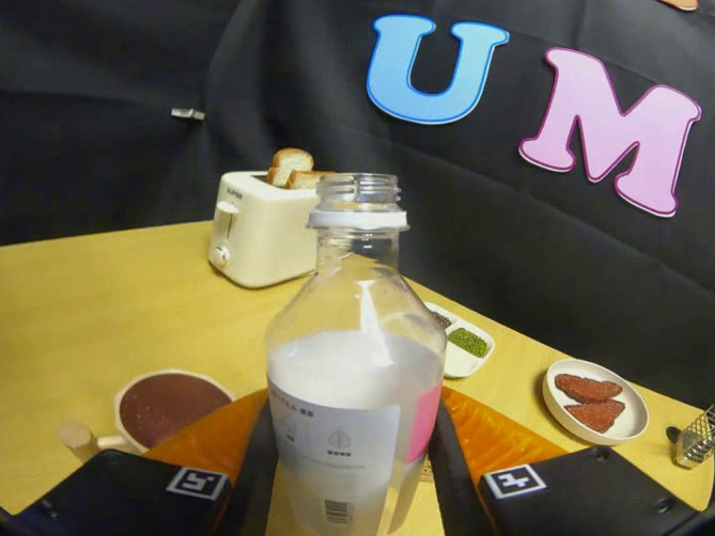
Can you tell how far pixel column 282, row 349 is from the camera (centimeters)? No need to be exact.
About 10 centimeters from the camera.
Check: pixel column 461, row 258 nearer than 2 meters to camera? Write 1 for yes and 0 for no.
1
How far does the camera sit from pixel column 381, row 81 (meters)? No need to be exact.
Roughly 0.71 meters from the viewpoint.
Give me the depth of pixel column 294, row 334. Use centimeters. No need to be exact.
Roughly 10 centimeters from the viewpoint.
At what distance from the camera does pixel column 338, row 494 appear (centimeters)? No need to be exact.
I'd estimate 10 centimeters.
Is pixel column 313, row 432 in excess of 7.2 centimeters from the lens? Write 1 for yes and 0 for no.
1
